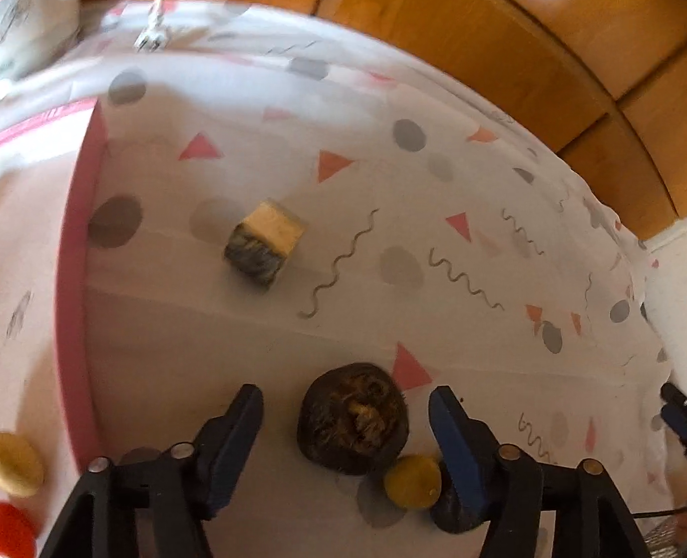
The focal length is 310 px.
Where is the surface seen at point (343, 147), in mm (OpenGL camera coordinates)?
(0, 93, -204)

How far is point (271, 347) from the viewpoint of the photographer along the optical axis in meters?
0.130

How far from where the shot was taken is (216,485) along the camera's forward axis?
61mm

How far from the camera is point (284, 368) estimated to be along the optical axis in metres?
0.128

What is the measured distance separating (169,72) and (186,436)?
227 millimetres

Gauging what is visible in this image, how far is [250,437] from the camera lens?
89mm

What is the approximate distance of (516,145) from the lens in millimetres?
316

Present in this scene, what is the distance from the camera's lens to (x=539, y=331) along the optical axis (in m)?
0.210

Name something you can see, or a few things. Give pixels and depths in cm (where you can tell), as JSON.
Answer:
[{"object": "small yellow fruit", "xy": [413, 480], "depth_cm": 10.7}, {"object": "dark round fruit", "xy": [354, 425], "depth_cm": 10.5}, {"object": "pale yellow fruit", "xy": [14, 464]}, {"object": "counter", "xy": [448, 239], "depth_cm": 20.8}]

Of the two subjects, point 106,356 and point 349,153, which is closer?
point 106,356

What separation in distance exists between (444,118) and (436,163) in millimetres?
47

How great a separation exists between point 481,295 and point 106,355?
0.220 m

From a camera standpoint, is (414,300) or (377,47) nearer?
(414,300)

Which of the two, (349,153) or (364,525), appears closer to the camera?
(364,525)

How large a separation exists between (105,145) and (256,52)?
0.170m

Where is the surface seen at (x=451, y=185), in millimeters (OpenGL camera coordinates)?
(89, 79, -237)

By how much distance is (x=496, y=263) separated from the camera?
0.220 m

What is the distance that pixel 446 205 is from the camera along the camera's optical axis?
0.223 metres
